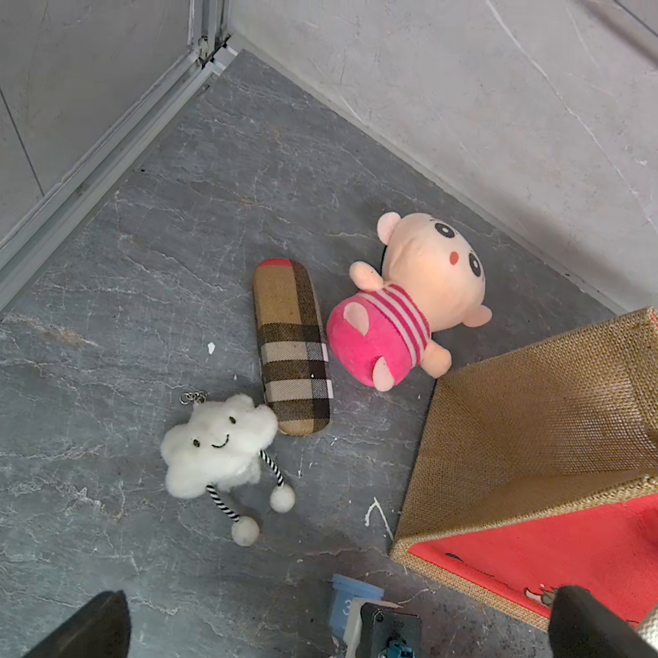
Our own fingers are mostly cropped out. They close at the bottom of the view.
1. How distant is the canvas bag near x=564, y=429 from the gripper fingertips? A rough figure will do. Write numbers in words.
twenty-seven centimetres
